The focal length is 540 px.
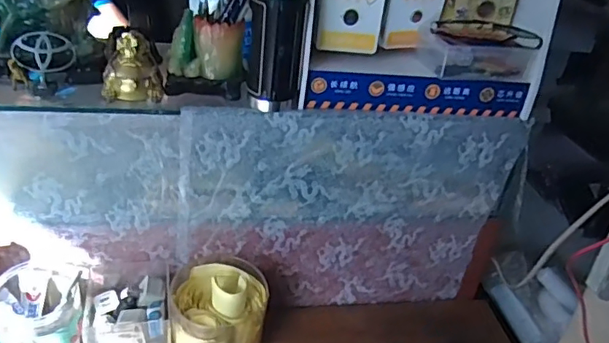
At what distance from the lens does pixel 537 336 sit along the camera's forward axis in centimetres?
84.6

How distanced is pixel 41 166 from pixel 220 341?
305 mm

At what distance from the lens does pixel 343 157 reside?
71.9 centimetres

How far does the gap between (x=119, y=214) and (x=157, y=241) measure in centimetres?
6.5

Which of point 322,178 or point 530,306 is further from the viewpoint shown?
point 530,306

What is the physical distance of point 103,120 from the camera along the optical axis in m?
0.63

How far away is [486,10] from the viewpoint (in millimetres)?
750

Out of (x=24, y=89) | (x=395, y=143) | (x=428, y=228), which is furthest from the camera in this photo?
(x=428, y=228)

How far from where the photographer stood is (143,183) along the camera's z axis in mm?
680

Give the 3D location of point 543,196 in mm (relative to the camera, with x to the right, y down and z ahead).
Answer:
(519, 55, 1191)

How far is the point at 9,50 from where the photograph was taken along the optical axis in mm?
640

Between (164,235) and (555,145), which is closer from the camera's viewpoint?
(164,235)

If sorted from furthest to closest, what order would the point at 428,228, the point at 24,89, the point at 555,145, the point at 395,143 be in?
the point at 555,145 > the point at 428,228 > the point at 395,143 > the point at 24,89

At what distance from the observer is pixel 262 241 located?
0.76 meters

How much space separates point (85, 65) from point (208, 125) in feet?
0.58

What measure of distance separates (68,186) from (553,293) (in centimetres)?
70.0

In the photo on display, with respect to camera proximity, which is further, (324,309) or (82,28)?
(324,309)

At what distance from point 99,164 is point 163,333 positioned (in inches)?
8.92

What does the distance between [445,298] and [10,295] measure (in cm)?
63.9

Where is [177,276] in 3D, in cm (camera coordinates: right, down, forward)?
(-17.4, 14.4, 73.9)

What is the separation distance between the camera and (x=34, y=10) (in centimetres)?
62.4

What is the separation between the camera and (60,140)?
63.3 centimetres

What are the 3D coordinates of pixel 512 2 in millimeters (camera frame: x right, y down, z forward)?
(285, -232, 750)
